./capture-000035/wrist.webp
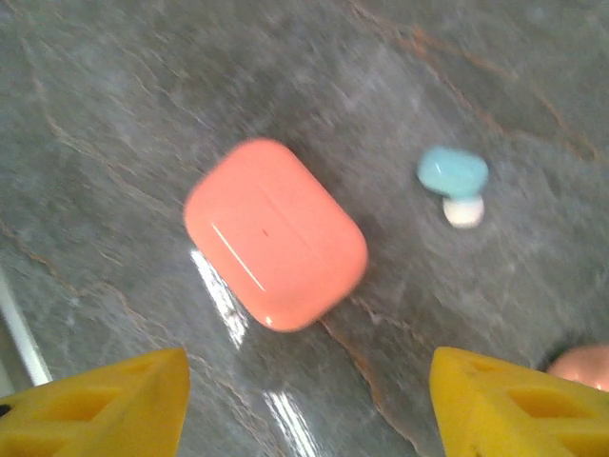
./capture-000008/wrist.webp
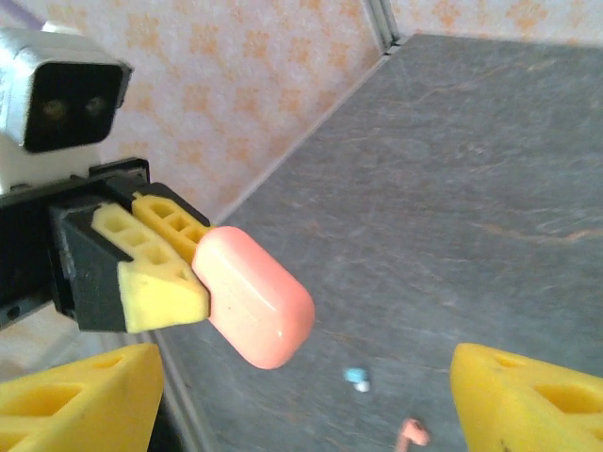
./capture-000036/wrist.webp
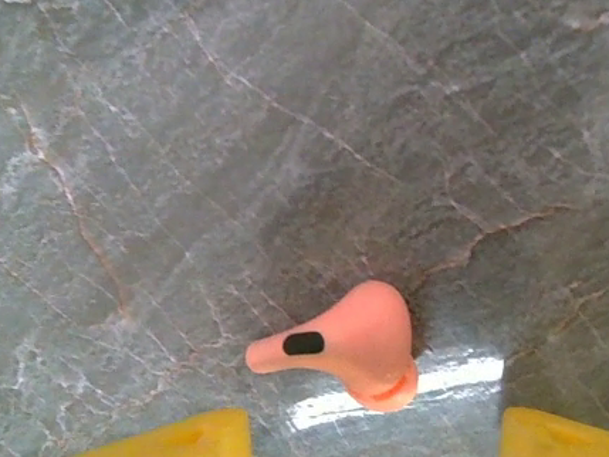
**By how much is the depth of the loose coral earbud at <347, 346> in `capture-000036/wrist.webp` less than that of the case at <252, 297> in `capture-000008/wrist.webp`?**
5.2cm.

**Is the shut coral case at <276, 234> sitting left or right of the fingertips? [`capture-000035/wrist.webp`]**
Left.

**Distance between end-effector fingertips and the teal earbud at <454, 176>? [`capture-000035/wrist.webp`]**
7.0cm.

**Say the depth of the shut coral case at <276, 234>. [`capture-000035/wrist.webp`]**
11.5cm.

